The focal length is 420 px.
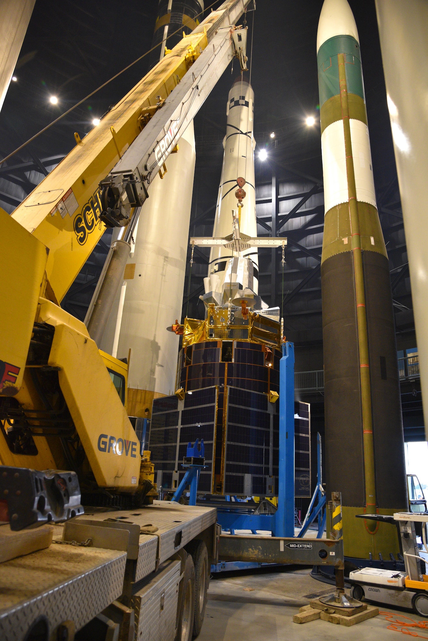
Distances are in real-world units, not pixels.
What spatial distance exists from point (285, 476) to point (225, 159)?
15.8m

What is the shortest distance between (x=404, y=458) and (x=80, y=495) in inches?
429

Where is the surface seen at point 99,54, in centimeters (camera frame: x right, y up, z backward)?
(-646, 1509, -2362)

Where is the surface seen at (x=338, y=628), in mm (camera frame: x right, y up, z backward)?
(1825, -4513, -6121)

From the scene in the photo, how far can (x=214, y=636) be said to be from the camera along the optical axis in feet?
17.5

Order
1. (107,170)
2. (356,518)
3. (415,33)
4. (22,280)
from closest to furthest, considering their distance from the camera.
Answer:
(22,280), (415,33), (107,170), (356,518)

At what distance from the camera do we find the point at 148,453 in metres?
5.70

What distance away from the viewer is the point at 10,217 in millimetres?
3217

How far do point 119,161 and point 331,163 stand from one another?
1015 centimetres

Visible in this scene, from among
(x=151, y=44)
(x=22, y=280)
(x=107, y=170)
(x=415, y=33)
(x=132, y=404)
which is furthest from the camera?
(x=151, y=44)

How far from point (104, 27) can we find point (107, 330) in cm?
1843

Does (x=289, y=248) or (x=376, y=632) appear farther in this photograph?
(x=289, y=248)

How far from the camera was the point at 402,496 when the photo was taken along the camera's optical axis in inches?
407

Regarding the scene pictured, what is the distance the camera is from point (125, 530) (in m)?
2.48

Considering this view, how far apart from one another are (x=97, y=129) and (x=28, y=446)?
180 inches

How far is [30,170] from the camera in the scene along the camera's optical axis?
27078 millimetres

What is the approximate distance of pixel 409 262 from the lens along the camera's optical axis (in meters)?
4.36

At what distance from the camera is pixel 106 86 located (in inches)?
1016

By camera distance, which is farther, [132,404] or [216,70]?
[132,404]

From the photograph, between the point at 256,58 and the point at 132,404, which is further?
the point at 256,58

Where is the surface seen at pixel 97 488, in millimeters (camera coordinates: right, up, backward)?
(-1355, -1956, -4844)

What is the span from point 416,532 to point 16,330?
7512 mm

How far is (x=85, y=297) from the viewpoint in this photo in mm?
29953
